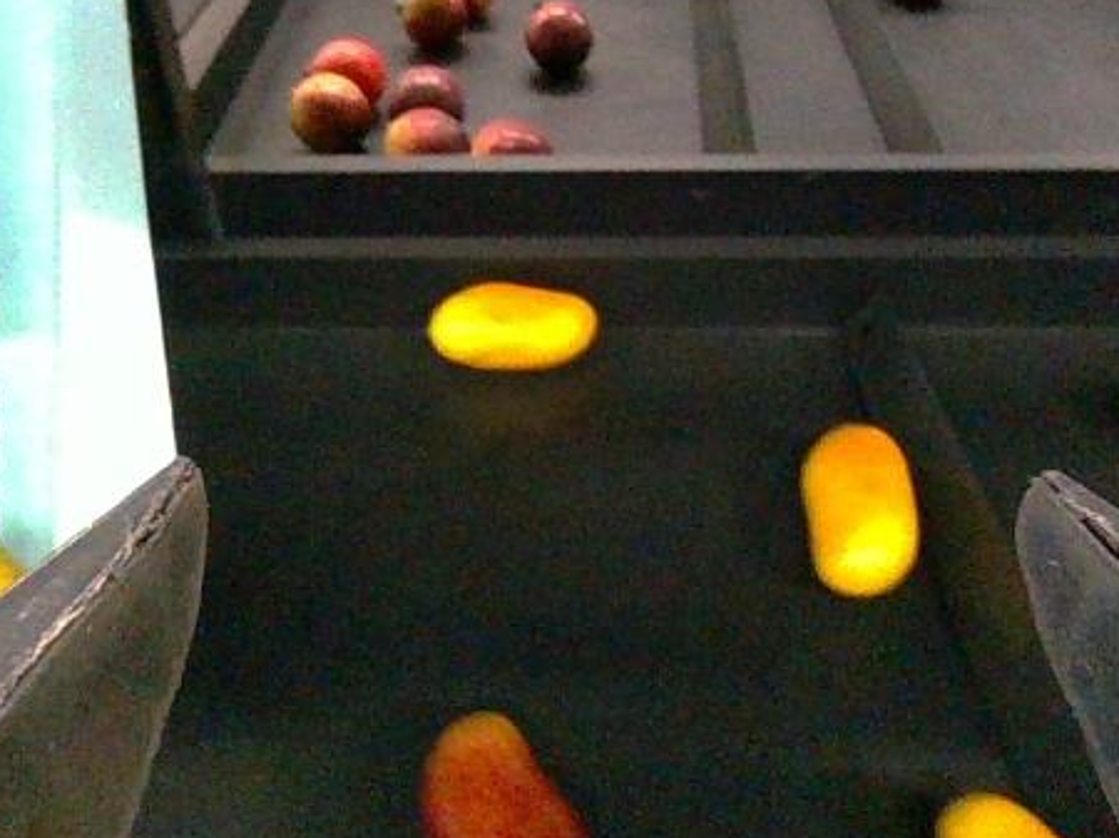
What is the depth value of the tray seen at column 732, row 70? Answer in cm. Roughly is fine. 105 cm.
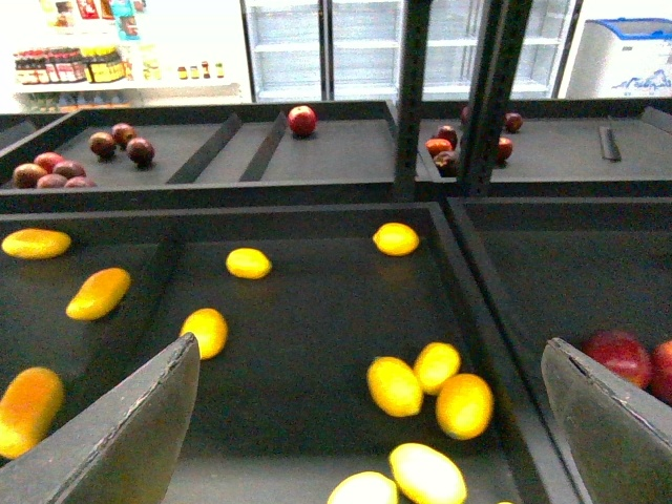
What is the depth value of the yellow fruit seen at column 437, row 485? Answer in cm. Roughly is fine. 43 cm.
